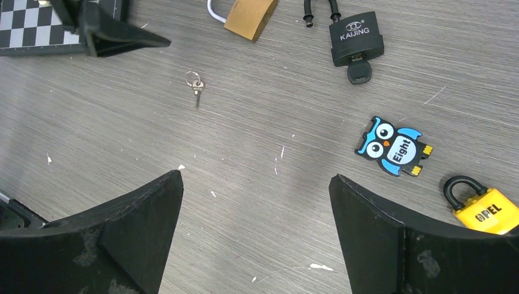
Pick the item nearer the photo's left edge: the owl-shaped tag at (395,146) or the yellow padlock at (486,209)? the owl-shaped tag
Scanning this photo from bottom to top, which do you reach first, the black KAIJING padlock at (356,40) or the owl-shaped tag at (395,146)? the owl-shaped tag
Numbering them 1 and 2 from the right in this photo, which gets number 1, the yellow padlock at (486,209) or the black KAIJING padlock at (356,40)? the yellow padlock
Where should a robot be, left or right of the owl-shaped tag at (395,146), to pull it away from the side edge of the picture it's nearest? left
